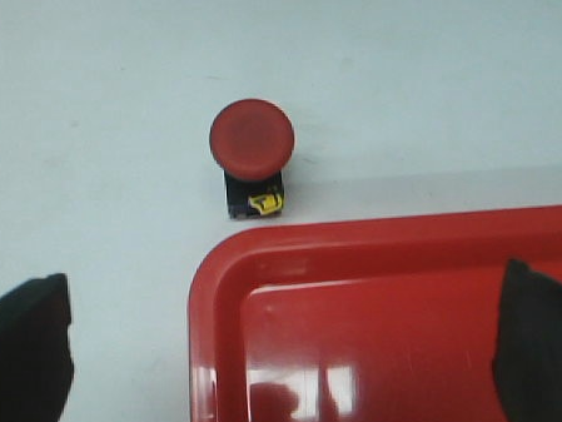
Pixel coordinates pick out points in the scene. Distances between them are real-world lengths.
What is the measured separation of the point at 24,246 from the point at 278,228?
139 millimetres

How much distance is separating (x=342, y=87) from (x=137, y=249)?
6.06 inches

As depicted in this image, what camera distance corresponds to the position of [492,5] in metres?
0.391

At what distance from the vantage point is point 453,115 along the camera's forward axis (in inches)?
14.39

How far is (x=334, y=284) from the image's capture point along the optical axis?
0.331 meters

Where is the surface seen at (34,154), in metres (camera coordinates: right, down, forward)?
(-0.140, -0.032, 0.349)

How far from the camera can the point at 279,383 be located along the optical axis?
0.317 metres

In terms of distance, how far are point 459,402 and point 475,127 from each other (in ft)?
0.509

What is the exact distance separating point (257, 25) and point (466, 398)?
24.5 cm

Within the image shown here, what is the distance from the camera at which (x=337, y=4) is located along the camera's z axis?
387 mm

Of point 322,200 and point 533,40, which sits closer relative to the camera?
point 322,200

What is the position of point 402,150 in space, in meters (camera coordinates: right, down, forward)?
(0.071, -0.035, 0.357)

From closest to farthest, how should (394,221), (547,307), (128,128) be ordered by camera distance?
(547,307), (394,221), (128,128)

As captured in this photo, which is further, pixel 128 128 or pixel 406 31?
pixel 406 31

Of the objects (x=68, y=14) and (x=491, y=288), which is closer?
(x=491, y=288)

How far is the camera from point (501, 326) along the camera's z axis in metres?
0.100

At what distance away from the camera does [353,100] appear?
366mm

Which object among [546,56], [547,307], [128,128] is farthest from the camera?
[546,56]

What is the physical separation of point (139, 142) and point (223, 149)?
97 mm

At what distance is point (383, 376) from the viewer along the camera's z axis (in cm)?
32.0

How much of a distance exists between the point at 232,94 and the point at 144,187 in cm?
7.6

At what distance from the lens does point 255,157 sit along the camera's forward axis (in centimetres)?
27.6

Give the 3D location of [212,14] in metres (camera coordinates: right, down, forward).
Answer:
(-0.043, -0.124, 0.381)
